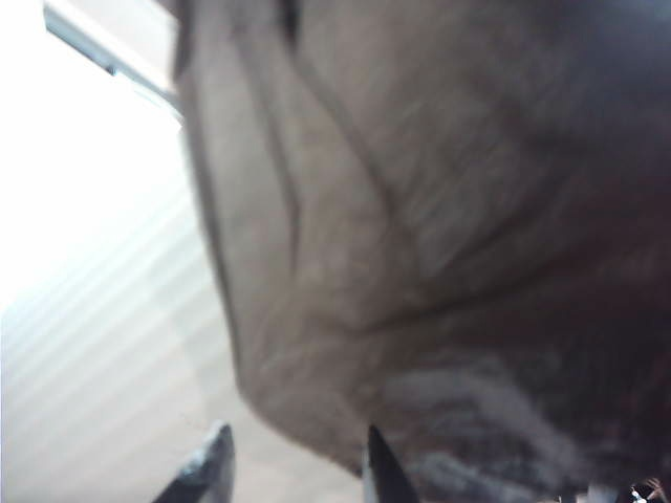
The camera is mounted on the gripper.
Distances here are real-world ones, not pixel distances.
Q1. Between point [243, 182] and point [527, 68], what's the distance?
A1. approx. 5.4cm

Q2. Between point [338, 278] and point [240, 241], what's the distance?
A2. approx. 2.1cm

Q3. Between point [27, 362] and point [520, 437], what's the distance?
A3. approx. 16.2cm

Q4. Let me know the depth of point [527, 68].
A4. approx. 8.0cm

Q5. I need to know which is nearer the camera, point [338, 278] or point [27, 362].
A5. point [338, 278]

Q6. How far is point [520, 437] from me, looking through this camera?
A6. approx. 9.4cm

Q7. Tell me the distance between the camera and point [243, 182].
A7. approx. 8.9cm

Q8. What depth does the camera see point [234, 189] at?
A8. approx. 8.9cm

